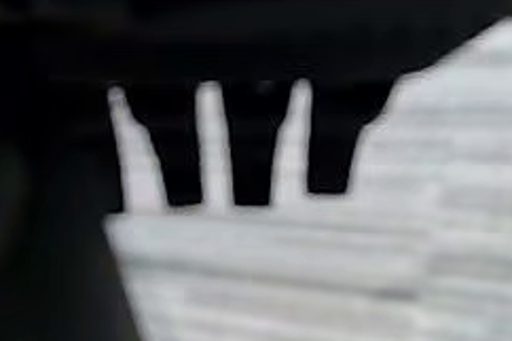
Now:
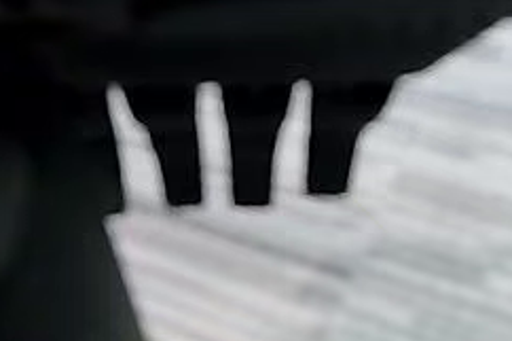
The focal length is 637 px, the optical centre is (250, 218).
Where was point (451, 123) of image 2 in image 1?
[485, 132]
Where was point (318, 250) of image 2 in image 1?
[381, 280]
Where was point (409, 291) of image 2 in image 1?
[478, 302]
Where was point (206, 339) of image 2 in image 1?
out of view
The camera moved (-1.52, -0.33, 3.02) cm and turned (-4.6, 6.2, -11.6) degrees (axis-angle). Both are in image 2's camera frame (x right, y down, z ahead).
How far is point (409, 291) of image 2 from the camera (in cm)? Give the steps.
Same point in image 1: (478, 302)
Lens distortion: small
Without the rotation = (478, 302) rotated by (4.6, -6.2, 11.6) degrees = (386, 284)
Disparity in x = 386 - 409 = -23 px
Pixels from centre = 386 - 250 = 136 px
Depth = (focal length × move right - pixels from centre × move ahead) / disparity = (637 × (-1.52) - 136 × 3.02) / (-23) = (-968.24 - 410.72) / (-23) = -1378.96 / (-23) = 60.0 cm
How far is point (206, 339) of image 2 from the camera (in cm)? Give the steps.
Same point in image 1: out of view, so can't triangulate
Estimated depth ≈ 64.3 cm
